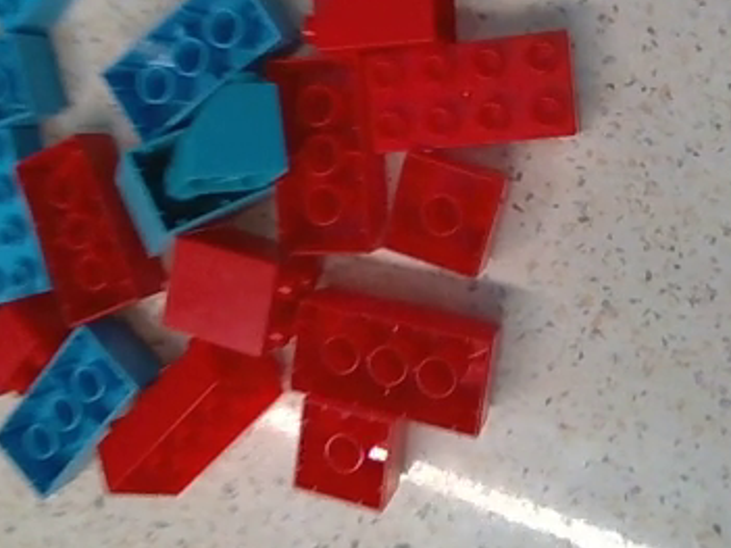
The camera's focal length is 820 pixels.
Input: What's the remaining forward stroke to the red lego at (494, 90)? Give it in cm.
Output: 16.3 centimeters.
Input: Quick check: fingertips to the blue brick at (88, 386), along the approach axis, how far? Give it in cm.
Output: 16.4 centimeters.
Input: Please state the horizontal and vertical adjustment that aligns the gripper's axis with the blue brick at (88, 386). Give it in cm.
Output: Left 10.3 centimeters, down 13.5 centimeters.
